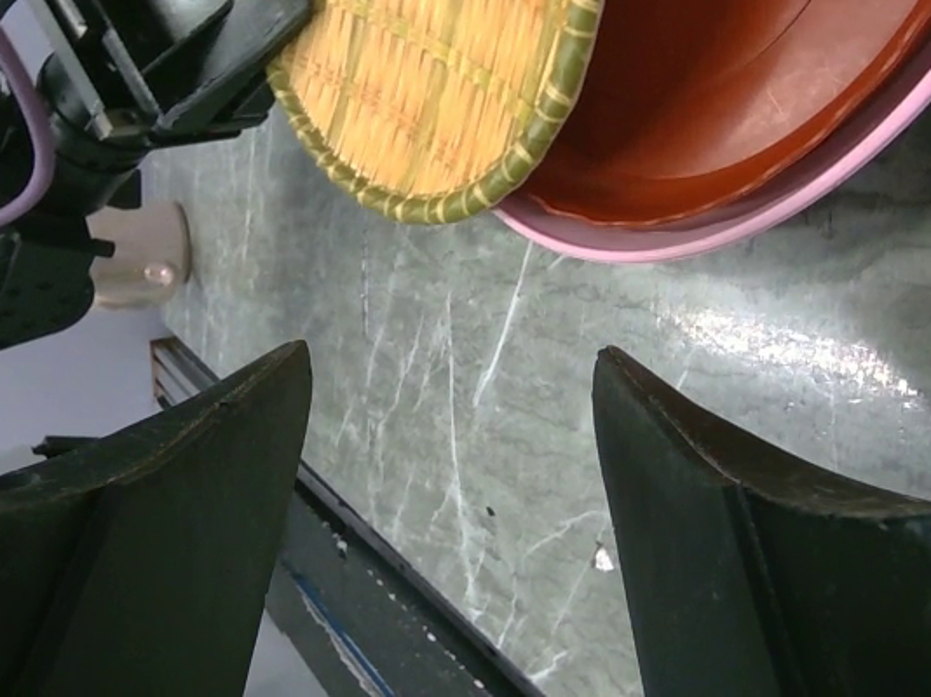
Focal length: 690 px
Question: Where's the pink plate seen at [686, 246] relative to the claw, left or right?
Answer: Right, as far as I can tell.

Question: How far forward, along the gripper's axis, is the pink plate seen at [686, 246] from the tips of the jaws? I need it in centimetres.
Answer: 2.5 centimetres more.

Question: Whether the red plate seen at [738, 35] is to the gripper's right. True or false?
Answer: true

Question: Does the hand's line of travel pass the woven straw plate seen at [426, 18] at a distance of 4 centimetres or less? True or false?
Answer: true

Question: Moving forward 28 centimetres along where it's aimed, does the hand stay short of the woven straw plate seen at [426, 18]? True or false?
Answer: false

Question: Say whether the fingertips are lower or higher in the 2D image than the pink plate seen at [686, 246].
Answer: The fingertips are lower in the 2D image.

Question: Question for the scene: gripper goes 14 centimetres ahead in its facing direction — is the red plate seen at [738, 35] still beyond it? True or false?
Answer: false

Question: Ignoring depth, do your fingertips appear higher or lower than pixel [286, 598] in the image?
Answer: In the image, the fingertips appear higher than pixel [286, 598].

